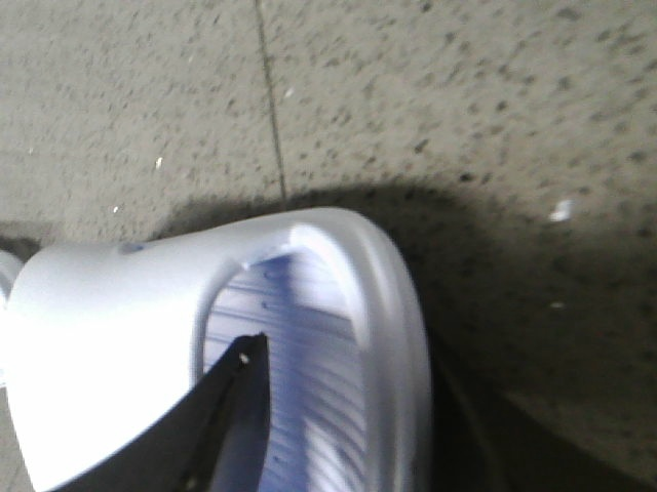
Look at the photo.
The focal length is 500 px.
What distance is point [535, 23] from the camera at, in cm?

Roughly 10.8 cm

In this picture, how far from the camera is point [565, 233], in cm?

Roughly 10.5 cm

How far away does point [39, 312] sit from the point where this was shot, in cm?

Roughly 14.3 cm

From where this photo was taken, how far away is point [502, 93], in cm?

Roughly 11.3 cm

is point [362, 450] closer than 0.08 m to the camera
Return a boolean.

False

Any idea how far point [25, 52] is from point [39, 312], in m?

Roughly 0.212 m

